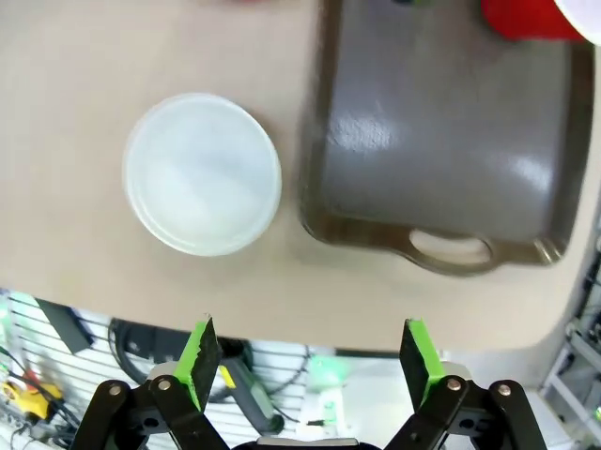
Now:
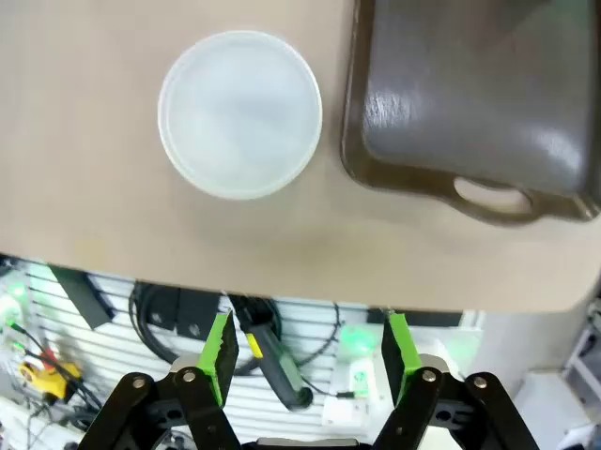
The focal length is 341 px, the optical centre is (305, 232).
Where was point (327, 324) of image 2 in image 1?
[297, 356]
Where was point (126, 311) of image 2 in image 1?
[105, 338]
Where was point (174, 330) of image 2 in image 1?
[150, 358]
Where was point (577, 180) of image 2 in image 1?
[541, 225]
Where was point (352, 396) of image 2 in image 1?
[321, 423]
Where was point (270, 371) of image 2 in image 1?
[242, 399]
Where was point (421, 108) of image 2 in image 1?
[380, 165]
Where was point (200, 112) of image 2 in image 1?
[168, 169]
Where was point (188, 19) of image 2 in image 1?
[157, 74]
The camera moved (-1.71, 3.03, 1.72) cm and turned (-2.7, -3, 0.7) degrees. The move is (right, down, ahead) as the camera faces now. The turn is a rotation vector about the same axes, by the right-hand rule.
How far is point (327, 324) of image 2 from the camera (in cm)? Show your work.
Same point in image 1: (297, 356)
Lens distortion: too large to triangulate
Depth by eye ≈ 50.1 cm
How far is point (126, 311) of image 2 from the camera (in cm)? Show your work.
Same point in image 1: (105, 338)
Lens distortion: too large to triangulate
Depth by eye ≈ 49.1 cm
